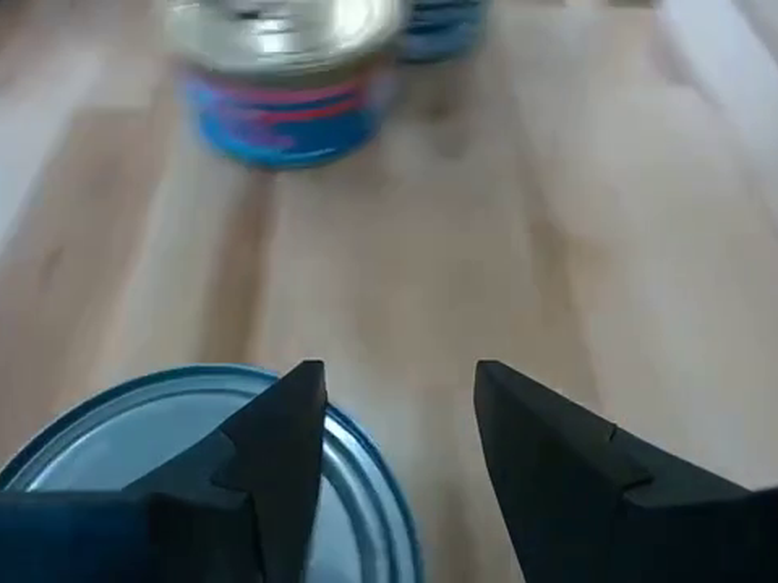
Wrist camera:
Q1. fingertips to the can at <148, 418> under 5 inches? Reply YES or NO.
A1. YES

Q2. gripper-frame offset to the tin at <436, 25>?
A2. right: 0.9 inches, then up: 3.4 inches, then forward: 5.8 inches

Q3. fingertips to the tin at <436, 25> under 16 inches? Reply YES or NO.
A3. YES

